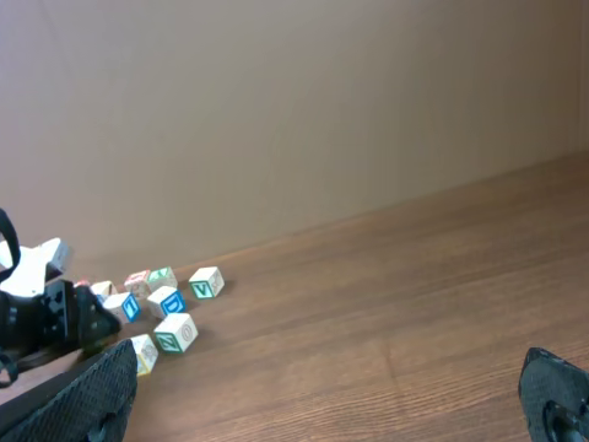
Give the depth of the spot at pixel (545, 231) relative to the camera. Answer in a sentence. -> The image puts the spot at pixel (545, 231) at a depth of 17.6 in.
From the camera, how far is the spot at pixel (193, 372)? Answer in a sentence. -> The distance from the camera to the spot at pixel (193, 372) is 16.1 in.
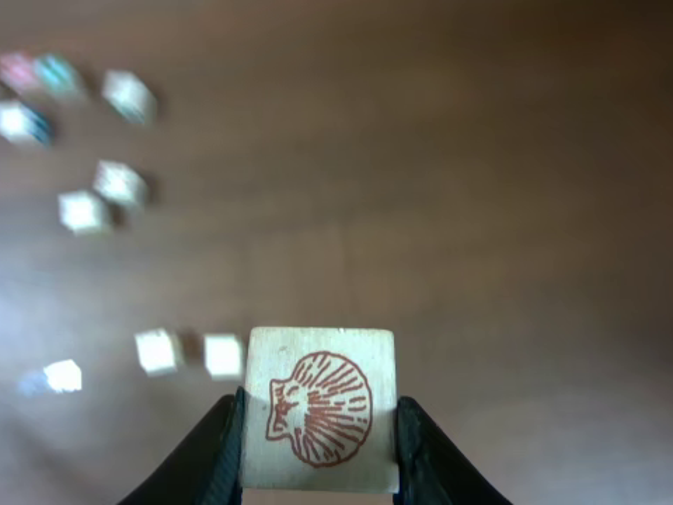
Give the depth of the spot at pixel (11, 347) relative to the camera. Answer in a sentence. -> The image puts the spot at pixel (11, 347) at a depth of 17.4 in.
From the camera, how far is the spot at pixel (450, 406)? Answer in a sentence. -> The distance from the camera to the spot at pixel (450, 406) is 17.3 in.
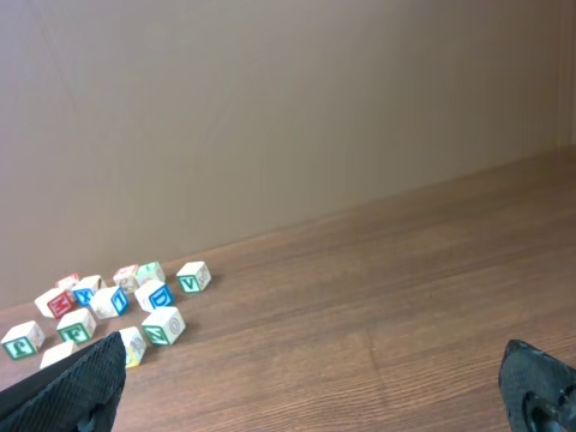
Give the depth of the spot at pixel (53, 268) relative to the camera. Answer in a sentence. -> The image puts the spot at pixel (53, 268) at a depth of 25.5 in.
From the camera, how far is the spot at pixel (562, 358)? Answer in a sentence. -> The distance from the camera to the spot at pixel (562, 358) is 11.2 in.
